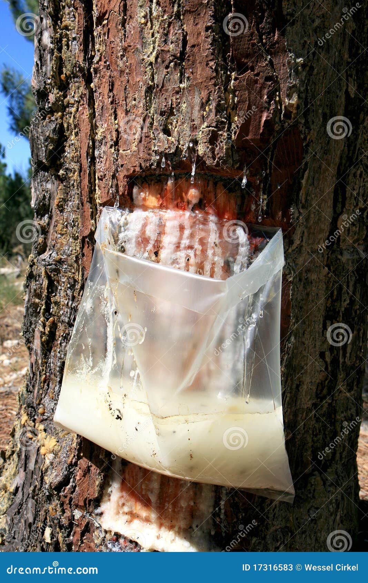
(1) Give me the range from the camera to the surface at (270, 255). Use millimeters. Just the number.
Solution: 530
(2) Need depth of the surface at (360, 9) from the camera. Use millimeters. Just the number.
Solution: 562
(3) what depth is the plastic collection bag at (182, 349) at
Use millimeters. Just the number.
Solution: 507
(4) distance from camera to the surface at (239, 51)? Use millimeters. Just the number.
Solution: 502
